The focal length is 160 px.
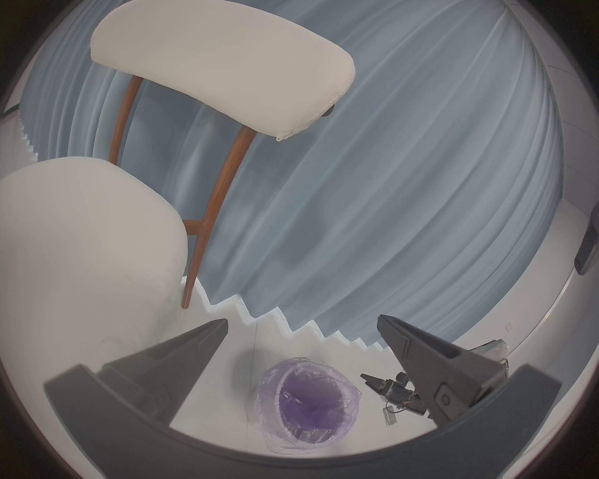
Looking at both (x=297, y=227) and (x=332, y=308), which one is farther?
(x=332, y=308)

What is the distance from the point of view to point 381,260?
490 mm

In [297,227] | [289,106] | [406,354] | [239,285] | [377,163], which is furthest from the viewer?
[239,285]

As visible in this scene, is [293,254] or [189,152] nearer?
[189,152]

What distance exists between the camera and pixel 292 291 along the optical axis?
69.2 centimetres

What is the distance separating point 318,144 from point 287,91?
0.637 ft

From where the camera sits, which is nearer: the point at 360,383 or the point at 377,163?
the point at 377,163

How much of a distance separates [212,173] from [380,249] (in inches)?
20.96

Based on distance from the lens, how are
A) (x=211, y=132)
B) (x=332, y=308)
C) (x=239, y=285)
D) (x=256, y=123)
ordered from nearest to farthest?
(x=256, y=123) → (x=211, y=132) → (x=239, y=285) → (x=332, y=308)

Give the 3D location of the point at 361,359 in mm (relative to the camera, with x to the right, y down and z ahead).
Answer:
(379, 736, 820)

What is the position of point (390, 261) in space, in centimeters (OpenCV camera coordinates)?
(38.2, 9.3, 62.4)

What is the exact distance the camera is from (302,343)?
69.6cm

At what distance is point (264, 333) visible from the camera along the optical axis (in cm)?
62.9

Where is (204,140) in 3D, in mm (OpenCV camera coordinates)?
(-202, -209, 277)

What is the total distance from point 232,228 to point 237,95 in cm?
35.1

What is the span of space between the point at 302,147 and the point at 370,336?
109.5 cm

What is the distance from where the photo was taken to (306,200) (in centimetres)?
46.6

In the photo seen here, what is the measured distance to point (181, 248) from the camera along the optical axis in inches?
7.95

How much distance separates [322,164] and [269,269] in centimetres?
38.0

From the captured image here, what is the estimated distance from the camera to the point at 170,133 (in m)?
0.299

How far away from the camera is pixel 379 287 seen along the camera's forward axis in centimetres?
64.1

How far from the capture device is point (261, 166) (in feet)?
1.225

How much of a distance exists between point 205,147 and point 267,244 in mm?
322
